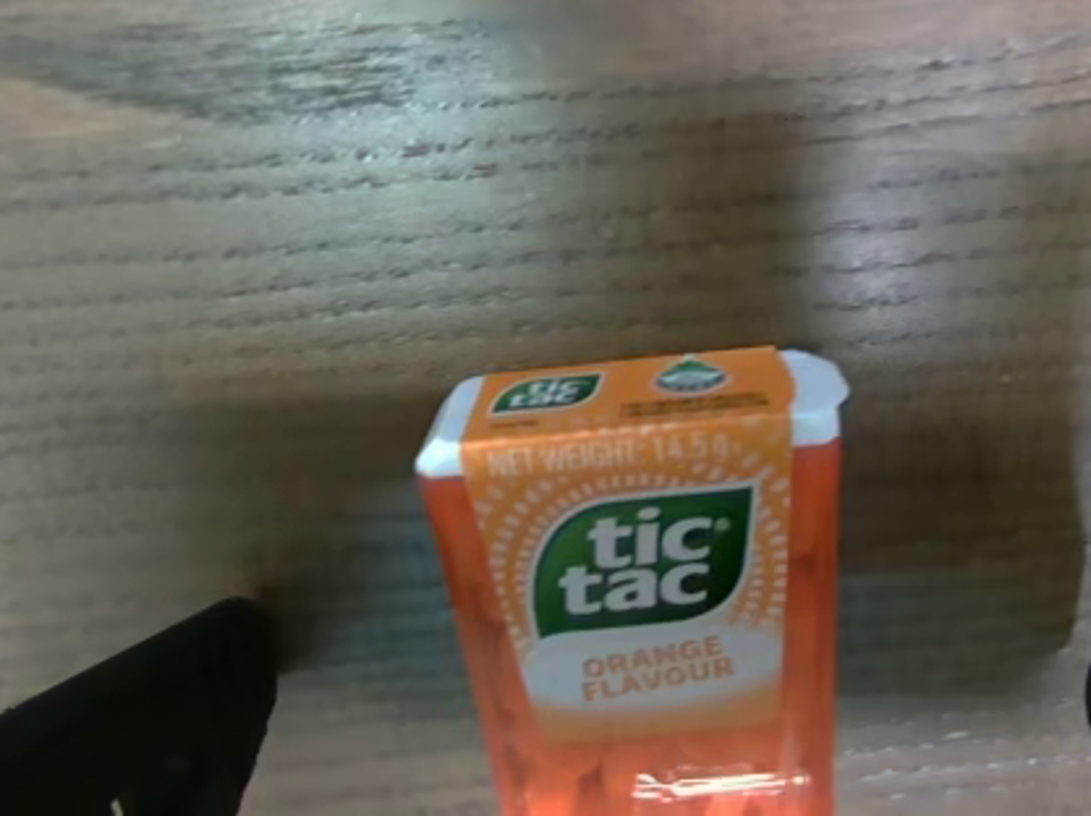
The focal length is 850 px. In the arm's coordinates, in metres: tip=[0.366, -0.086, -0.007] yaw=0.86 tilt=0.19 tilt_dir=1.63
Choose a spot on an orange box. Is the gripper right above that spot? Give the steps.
Orange box: at (639, 581)
Where the gripper would land: (664, 661)
Offset right in the image ≈ -0.004 m
Offset up in the image ≈ 0.019 m
Image right, in the arm's axes = (cos(yaw), sin(yaw)) = (cos(0.86), sin(0.86)) = (0.652, 0.758)
Image up, in the arm's axes = (-sin(yaw), cos(yaw)) = (-0.758, 0.652)
Move = offset right × image right + offset up × image up = -0.004 × (0.652, 0.758) + 0.019 × (-0.758, 0.652) = (-0.017, 0.009) m
New position = tip + move = (0.366, -0.086) + (-0.017, 0.009) = (0.349, -0.077) m
Length of the move = √((-0.017)² + 0.009²) = 0.019 m
Lined up (within 0.02 m)? 0.019 < 0.02, so yes
